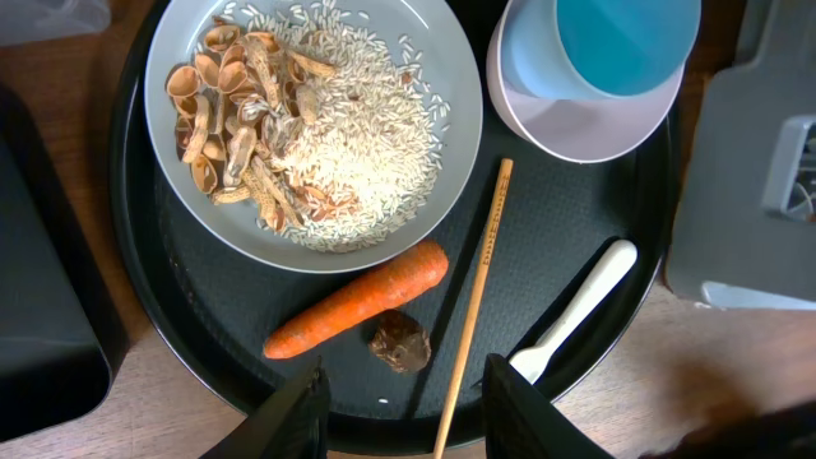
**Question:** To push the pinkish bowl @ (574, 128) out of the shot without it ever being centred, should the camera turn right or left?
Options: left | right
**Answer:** left

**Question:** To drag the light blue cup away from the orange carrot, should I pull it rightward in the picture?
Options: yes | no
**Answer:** yes

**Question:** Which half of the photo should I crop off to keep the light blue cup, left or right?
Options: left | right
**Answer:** left

